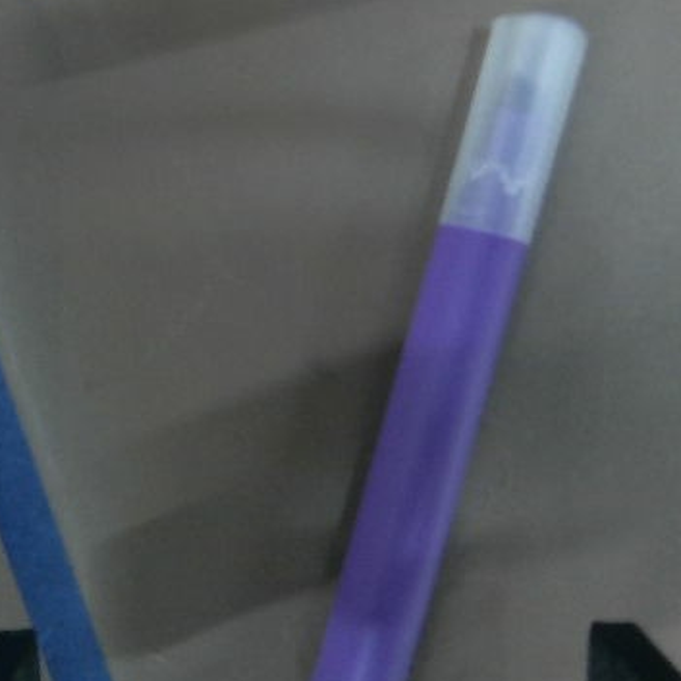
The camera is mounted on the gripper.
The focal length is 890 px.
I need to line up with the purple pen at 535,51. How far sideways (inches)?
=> Should be 1.5 in right.
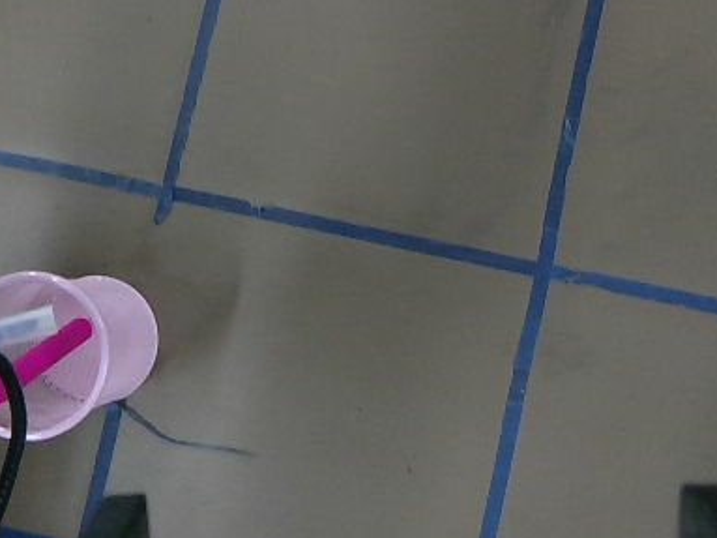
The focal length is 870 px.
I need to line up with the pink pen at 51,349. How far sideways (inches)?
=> Should be 7.0 in left.
